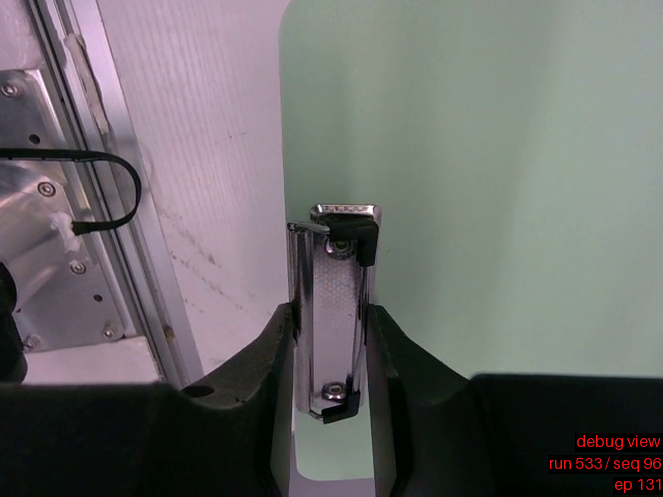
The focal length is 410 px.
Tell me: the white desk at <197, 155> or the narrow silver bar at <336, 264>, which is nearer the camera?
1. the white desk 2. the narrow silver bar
2.

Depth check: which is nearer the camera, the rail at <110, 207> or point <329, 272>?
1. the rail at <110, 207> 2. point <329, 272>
2.

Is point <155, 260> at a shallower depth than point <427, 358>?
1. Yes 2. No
2.

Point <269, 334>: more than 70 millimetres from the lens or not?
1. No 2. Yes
2.

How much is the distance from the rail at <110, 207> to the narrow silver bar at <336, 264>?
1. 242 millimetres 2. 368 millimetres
1.

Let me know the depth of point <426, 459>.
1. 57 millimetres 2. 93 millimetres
1.

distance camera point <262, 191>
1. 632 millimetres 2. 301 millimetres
2.

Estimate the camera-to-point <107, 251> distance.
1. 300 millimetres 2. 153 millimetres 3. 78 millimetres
1.

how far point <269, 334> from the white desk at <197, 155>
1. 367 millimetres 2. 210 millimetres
2.

